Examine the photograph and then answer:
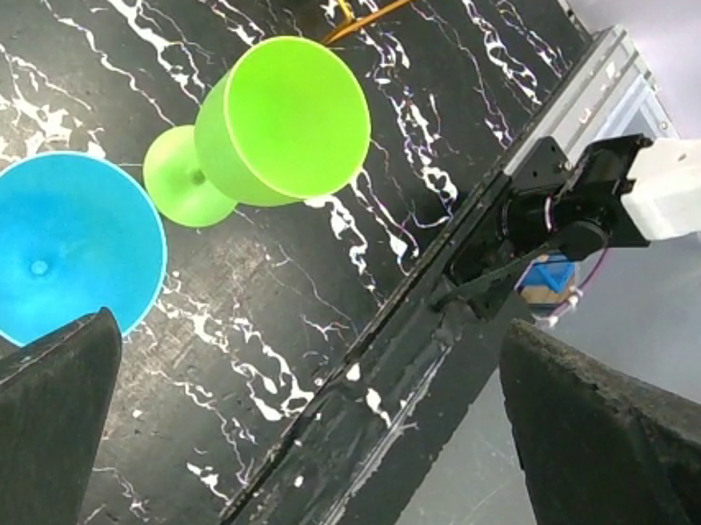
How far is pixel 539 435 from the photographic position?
0.407 ft

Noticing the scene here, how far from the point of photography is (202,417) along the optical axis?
45.3 centimetres

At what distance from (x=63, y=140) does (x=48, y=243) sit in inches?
3.86

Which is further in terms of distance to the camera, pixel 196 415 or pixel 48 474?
pixel 196 415

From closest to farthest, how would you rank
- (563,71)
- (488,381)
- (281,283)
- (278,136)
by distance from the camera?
(278,136) → (281,283) → (488,381) → (563,71)

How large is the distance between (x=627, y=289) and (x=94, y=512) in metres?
0.579

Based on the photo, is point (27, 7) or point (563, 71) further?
point (563, 71)

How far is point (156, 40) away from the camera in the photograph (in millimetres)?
450

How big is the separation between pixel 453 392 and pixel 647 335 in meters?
0.290

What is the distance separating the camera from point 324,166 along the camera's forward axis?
1.146 ft

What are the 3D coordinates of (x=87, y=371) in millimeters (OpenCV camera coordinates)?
(-53, 22, 127)

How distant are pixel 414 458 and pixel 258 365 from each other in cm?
16.7

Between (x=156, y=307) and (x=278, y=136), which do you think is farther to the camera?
(x=156, y=307)

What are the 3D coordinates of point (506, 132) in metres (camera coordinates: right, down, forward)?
(0.151, -0.128, 0.635)

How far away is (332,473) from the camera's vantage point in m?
0.508

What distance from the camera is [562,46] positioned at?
0.689 m

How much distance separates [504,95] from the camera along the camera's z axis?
0.637 meters

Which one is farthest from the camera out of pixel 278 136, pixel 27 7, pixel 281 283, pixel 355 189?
pixel 355 189

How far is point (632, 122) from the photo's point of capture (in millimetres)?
744

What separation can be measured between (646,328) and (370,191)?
1.283ft

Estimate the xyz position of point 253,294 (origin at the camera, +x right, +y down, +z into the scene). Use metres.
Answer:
(-0.073, 0.024, 0.480)

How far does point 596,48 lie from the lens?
0.722 m

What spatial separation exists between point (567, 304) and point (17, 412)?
62.7cm
